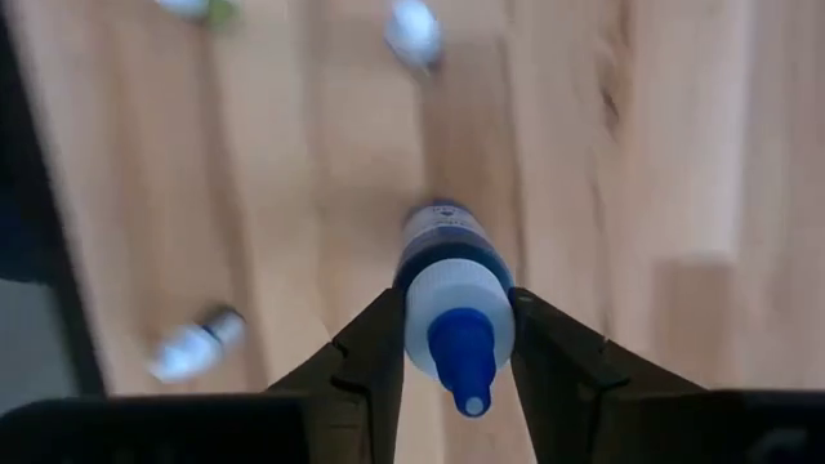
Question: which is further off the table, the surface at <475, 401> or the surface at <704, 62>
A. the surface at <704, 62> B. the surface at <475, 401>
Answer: B

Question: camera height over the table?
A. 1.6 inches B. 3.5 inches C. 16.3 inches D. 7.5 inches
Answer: D

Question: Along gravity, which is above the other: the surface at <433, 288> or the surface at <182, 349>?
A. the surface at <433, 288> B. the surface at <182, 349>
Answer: A

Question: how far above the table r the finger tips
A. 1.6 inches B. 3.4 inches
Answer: B

